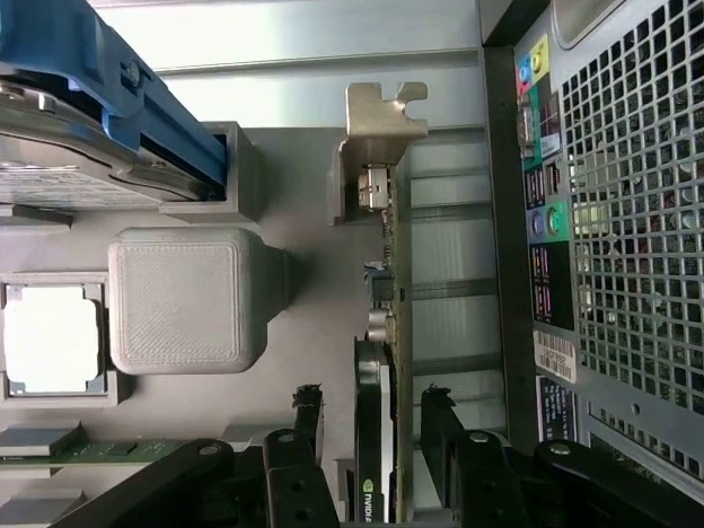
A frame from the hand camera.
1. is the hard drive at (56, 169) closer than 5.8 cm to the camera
no
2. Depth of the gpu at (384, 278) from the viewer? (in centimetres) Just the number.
15.4
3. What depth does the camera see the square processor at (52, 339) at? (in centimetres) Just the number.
20.4
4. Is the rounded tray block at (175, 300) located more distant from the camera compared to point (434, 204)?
no
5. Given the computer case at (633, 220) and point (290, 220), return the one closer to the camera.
computer case at (633, 220)
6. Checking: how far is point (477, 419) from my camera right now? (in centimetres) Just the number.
23.1
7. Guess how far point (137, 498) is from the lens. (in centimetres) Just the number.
7.9
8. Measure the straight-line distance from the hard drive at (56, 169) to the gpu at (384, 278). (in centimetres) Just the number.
10.3
